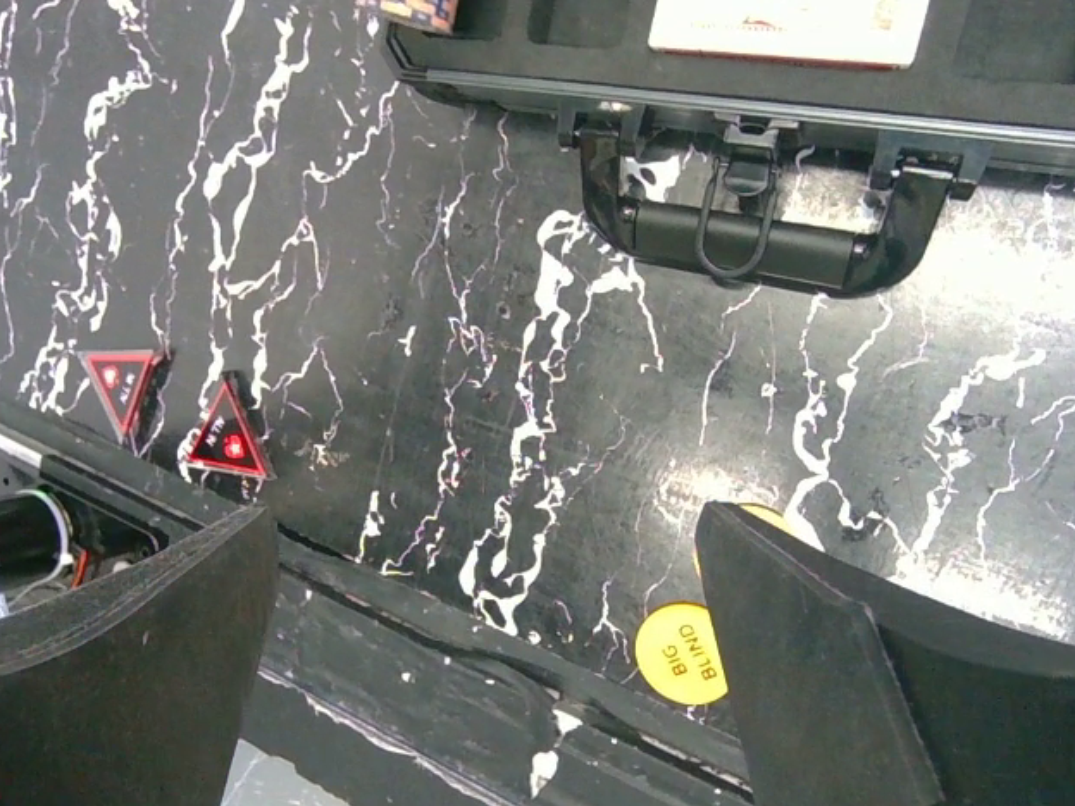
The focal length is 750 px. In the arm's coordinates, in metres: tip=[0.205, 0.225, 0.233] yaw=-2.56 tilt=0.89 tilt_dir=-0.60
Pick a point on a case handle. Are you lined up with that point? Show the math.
Case handle: at (815, 259)
Spot straight below the gripper: (686, 428)
Gap right in the picture: about 0.055 m
Gap up in the picture: about 0.071 m
Picture right, in the arm's axes = (cos(yaw), sin(yaw)) = (cos(-2.56), sin(-2.56)) = (-0.836, -0.549)
Picture up, in the arm's axes = (-sin(yaw), cos(yaw)) = (0.549, -0.836)
Move = gap right * picture right + gap up * picture up = 0.055 * (-0.836, -0.549) + 0.071 * (0.549, -0.836) = (-0.007, -0.090) m
Target = tip + move = (0.205, 0.225) + (-0.007, -0.090) = (0.198, 0.135) m
Distance to move = sqrt((-0.007)^2 + (-0.090)^2) = 0.090 m
Lined up (within 0.02 m)? 0.090 >= 0.02, so no
